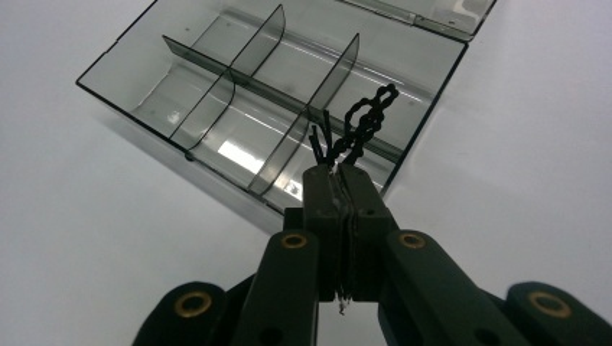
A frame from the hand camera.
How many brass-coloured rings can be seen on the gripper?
There are four brass-coloured rings visible on the gripper.
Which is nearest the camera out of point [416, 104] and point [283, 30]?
Point [416, 104].
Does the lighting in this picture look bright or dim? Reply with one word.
Dim
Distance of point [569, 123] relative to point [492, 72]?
0.052 metres.
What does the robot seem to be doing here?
It seems to be holding a twisted black cord over a clear divided container, perhaps to place it in a compartment.
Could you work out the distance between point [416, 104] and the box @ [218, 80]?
0.123 metres.
